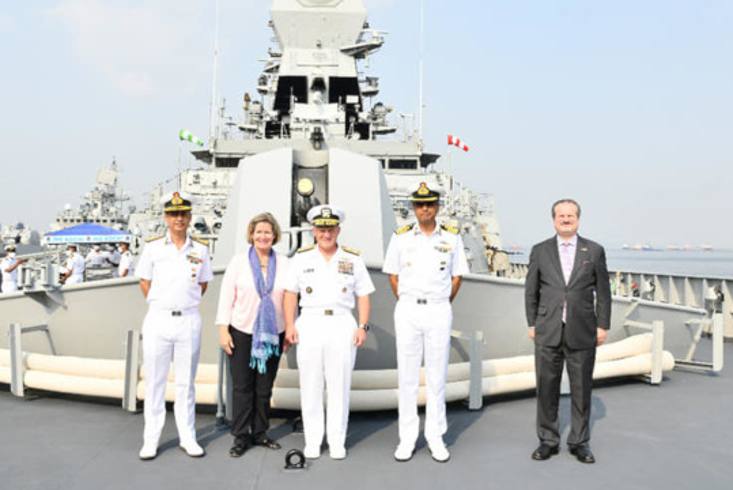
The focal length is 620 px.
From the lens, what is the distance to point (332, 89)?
18018 millimetres

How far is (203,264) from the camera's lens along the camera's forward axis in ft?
12.6

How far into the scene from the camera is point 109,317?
5.21 metres

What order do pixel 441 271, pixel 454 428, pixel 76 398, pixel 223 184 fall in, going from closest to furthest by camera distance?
pixel 441 271
pixel 454 428
pixel 76 398
pixel 223 184

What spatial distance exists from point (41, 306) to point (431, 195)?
12.0 feet

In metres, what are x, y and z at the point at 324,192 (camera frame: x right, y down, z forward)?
(-0.37, -0.47, 5.52)

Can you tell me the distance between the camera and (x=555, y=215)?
3.80 metres

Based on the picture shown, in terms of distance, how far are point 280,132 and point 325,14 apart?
3.87 m

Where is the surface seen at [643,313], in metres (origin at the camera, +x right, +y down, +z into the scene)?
(2.72, 0.67, 6.15)

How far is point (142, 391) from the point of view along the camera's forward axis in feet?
15.5

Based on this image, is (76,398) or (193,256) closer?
(193,256)

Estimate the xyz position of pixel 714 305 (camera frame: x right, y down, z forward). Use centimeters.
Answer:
(509, 88, 918)

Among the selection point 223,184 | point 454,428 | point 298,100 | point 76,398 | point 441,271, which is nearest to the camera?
point 441,271

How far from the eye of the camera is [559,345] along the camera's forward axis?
378 cm

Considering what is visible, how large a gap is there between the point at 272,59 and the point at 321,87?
3440 mm

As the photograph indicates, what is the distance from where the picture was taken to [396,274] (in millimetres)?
3859

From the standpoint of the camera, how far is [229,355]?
3931mm

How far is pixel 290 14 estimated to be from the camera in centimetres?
1777

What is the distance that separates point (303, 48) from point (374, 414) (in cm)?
1483

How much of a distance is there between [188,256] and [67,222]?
3395 cm

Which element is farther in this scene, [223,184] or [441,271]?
[223,184]

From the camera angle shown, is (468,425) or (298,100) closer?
(468,425)

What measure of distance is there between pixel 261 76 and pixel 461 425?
17.9 meters
